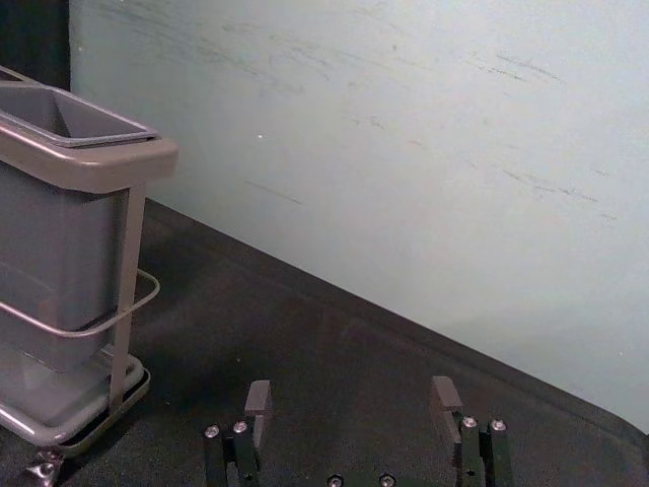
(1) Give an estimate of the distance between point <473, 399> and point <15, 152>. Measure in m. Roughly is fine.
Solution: 0.34 metres
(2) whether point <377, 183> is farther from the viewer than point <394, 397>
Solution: yes
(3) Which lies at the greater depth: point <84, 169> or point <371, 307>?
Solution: point <371, 307>
